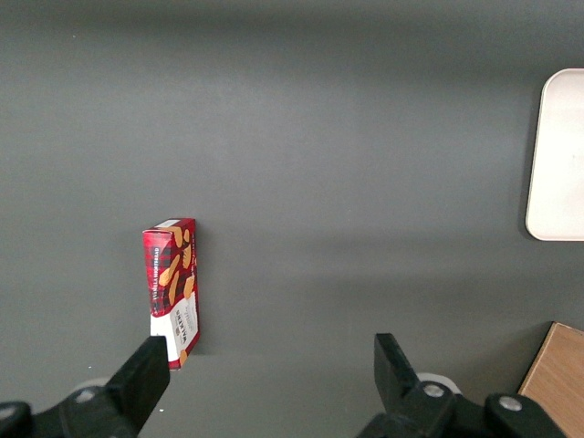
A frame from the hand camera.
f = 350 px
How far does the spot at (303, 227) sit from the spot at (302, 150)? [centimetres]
Close to 11.9 centimetres.
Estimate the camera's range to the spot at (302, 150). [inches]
I'd estimate 21.1 inches.
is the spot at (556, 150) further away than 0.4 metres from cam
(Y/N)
Y
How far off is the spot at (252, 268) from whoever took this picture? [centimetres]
About 56.3 centimetres.
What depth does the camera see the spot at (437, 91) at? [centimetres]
Depth: 52.6 centimetres.
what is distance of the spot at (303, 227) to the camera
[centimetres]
It's 55.4 centimetres away.
